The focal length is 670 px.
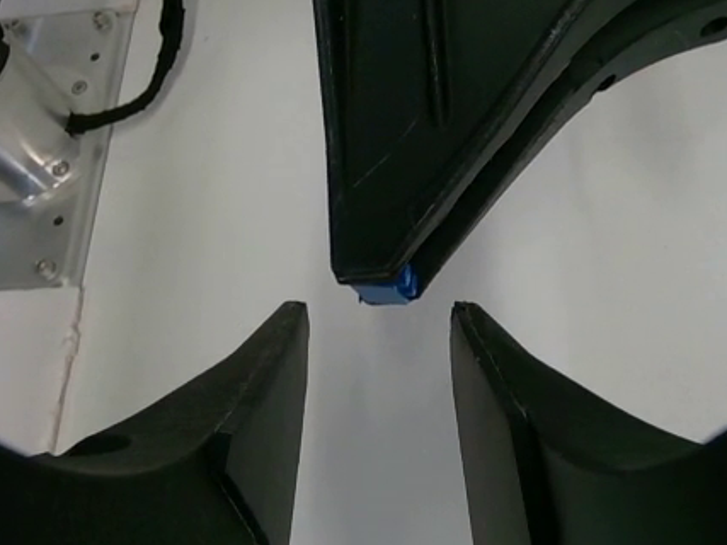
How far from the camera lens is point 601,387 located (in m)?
0.320

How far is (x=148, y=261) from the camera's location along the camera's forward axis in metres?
0.384

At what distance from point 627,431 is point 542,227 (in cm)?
28.4

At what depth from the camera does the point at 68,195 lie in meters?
0.397

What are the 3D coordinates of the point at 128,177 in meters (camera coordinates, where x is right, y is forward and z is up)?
(-0.142, 0.408, 0.058)

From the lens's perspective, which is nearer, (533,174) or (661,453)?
(661,453)

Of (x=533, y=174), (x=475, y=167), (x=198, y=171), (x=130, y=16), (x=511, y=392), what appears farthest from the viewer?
(x=130, y=16)

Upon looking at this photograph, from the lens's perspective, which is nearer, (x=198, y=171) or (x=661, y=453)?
(x=661, y=453)

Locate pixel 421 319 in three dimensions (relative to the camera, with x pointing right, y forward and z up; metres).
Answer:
(0.030, 0.346, -0.024)

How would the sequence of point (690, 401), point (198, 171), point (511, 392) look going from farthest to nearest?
point (198, 171) → point (690, 401) → point (511, 392)

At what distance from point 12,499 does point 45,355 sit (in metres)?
0.360

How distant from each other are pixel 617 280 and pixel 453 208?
0.221 meters

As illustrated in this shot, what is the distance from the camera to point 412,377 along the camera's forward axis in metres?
0.336

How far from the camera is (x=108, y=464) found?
7.0cm

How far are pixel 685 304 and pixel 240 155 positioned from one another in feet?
0.851

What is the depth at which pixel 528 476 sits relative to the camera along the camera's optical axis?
7.6 cm

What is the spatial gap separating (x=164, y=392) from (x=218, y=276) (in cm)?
6.7

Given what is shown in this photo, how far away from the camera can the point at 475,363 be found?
11.3 centimetres

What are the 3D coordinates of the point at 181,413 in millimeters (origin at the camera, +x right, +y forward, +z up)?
(-24, 91, -18)

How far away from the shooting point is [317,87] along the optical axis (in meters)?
0.411

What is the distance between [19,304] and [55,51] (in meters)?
0.176

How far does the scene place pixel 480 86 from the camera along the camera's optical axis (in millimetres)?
133

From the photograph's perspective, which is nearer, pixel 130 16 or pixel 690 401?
pixel 690 401
